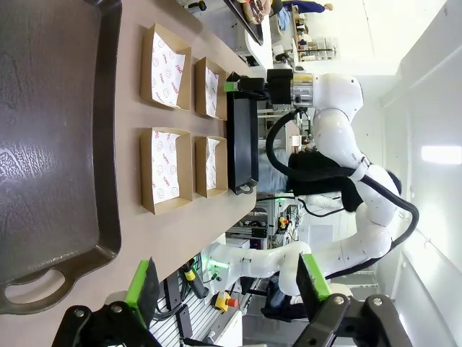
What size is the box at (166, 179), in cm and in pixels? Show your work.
Physical size ≈ 15.4 cm
Edges: (165, 128), (168, 211)
Apparent size = √((168 − 165)² + (211 − 128)²) = 83 px
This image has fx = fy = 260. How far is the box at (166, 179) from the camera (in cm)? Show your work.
Distance = focal length × physical size ÷ apparent size = 260 × 15.4 ÷ 83 = 48.2 cm
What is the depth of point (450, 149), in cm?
197.3
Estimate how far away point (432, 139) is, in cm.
234.8
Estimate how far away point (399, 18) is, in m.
3.131
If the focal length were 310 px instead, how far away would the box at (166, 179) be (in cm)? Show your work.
Distance = focal length × physical size ÷ apparent size = 310 × 15.4 ÷ 83 = 57.5 cm
